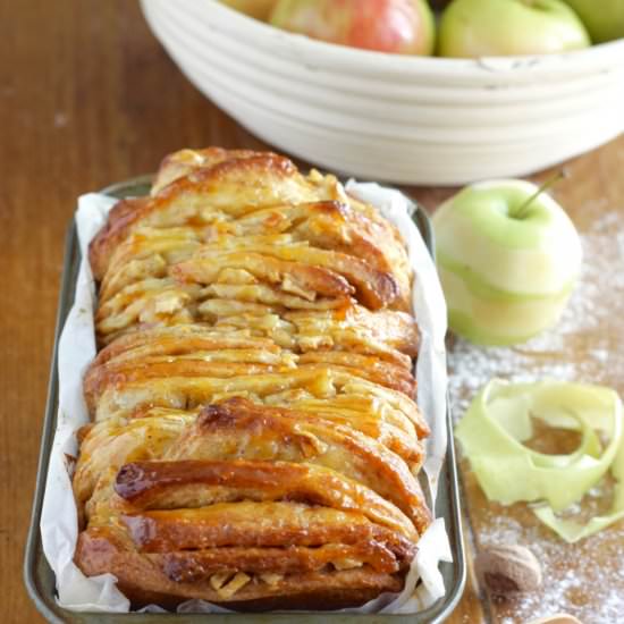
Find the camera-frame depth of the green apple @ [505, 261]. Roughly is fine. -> 77 cm
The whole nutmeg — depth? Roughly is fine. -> 69 cm
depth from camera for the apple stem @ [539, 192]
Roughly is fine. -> 77 cm
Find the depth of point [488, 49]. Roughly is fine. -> 83 cm
